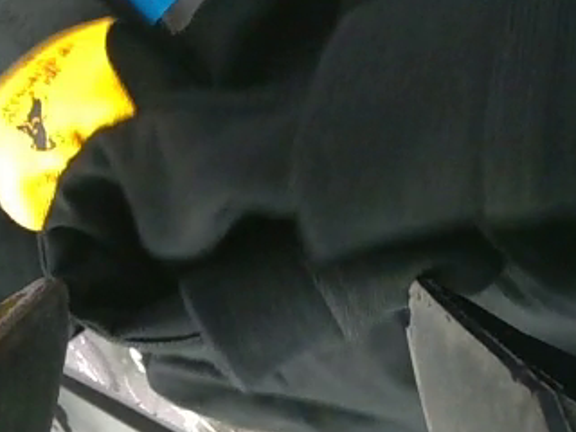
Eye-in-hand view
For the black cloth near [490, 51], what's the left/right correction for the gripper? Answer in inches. 1.5 to the right
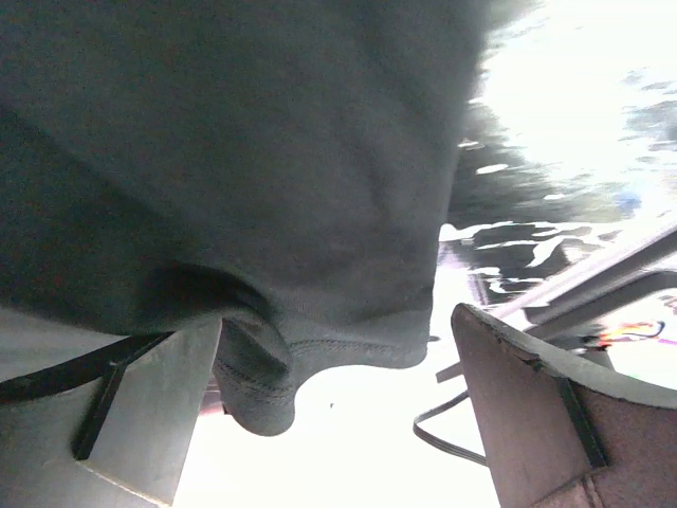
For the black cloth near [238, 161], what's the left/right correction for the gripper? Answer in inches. 0.8 to the left
